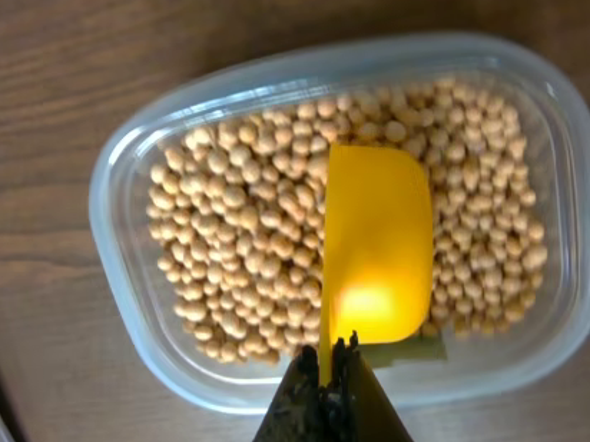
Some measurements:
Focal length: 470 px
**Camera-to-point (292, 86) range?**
5.5 inches

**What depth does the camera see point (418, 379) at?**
6.6 inches

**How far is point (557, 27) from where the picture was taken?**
7.3 inches

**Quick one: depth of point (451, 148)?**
6.1 inches

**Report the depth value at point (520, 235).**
6.2 inches

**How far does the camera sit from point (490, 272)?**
6.3 inches

